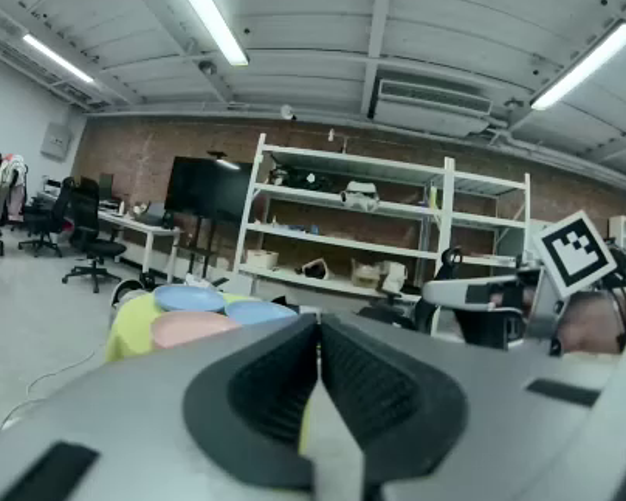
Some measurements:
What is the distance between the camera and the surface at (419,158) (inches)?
Around 104.4 in.
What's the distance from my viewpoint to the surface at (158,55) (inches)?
Around 76.5 in.
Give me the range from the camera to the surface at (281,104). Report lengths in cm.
Around 298.2 cm.
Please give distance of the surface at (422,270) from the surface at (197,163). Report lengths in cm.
Around 297.3 cm.
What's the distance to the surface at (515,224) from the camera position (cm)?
Around 198.0 cm.
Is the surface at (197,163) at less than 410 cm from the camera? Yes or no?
Yes.
